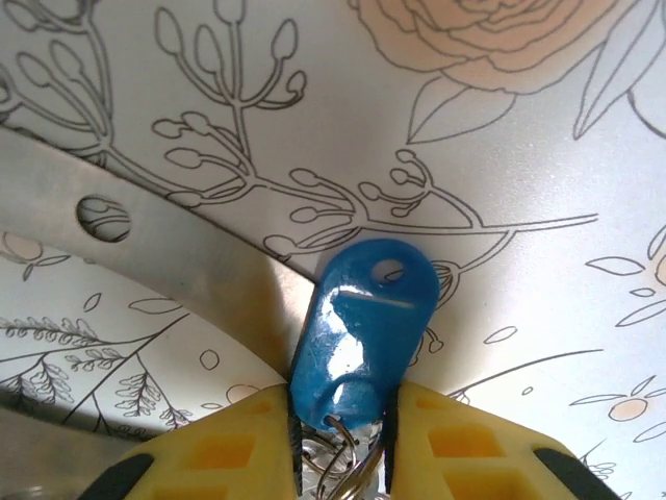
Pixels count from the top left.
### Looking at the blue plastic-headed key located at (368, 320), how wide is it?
Roughly 22 mm.

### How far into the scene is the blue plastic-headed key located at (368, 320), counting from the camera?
Roughly 76 mm.

